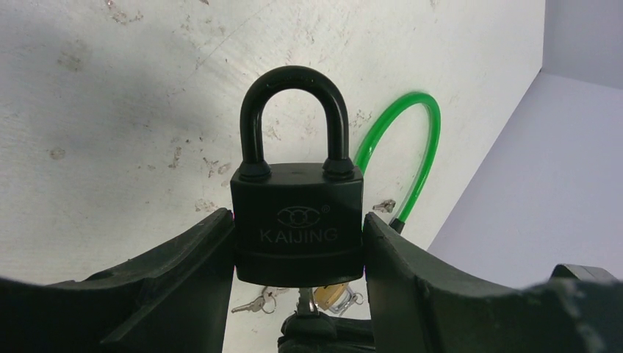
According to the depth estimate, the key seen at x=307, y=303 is 0.17m from the camera.
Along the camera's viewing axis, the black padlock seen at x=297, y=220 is 0.12m out.
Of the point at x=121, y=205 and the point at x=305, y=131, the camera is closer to the point at x=121, y=205.
